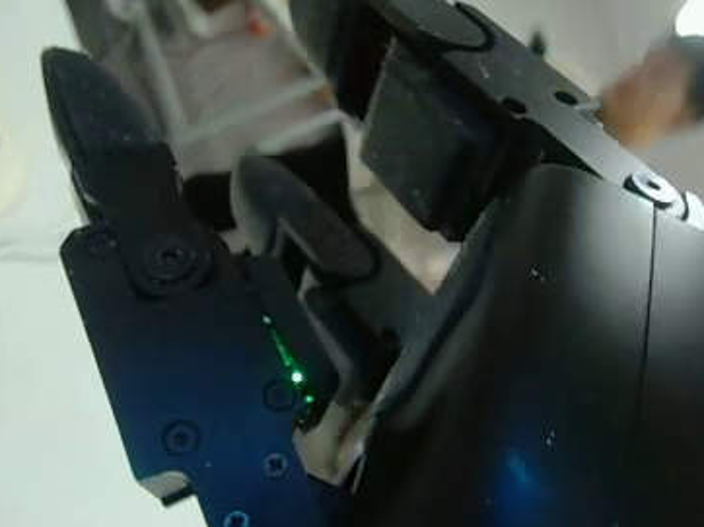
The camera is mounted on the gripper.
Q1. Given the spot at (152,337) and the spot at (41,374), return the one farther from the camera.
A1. spot at (41,374)

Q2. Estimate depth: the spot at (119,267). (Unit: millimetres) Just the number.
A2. 79

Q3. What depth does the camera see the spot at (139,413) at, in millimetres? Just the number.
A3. 71

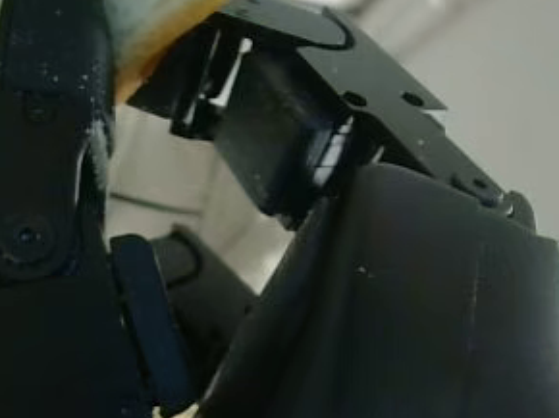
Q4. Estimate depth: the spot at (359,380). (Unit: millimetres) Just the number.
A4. 60

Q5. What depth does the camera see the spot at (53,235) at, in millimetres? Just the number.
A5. 73

